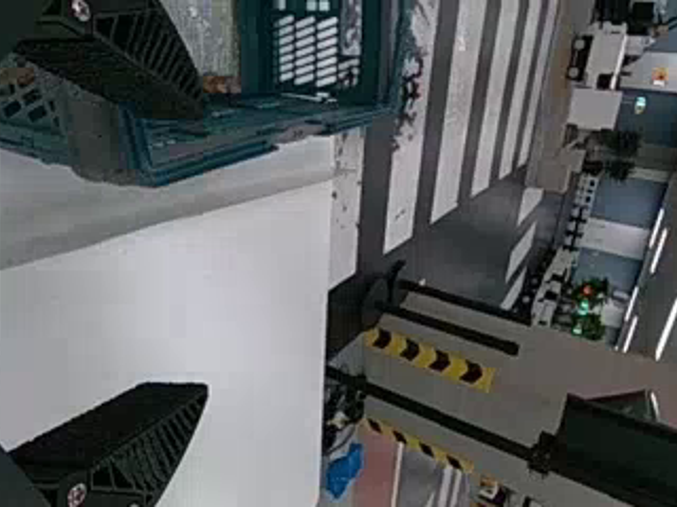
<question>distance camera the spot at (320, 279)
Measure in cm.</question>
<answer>73.1 centimeters</answer>
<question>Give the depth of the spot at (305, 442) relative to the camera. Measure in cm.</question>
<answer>83.3 centimeters</answer>
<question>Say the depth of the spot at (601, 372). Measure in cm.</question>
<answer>254.5 centimeters</answer>
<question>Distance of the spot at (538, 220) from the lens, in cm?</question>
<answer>843.7 centimeters</answer>
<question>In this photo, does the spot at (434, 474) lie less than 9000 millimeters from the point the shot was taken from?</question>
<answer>yes</answer>
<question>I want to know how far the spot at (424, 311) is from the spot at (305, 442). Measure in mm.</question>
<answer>2562 millimeters</answer>
